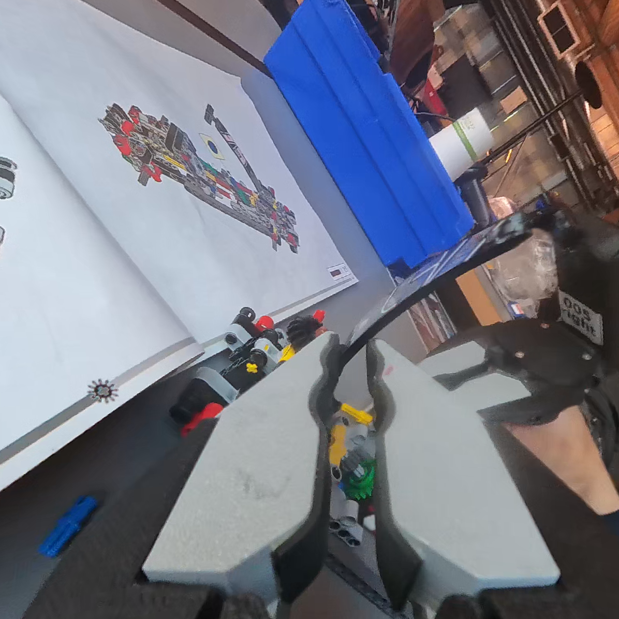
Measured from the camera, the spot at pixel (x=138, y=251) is 0.186 metres away.
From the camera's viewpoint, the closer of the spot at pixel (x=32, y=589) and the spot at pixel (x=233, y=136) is the spot at pixel (x=32, y=589).
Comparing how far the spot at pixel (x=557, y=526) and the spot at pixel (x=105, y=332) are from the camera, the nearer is the spot at pixel (x=557, y=526).
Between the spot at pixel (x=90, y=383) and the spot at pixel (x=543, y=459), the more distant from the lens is the spot at pixel (x=543, y=459).
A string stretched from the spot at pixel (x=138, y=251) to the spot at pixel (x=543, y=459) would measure 0.277 metres.
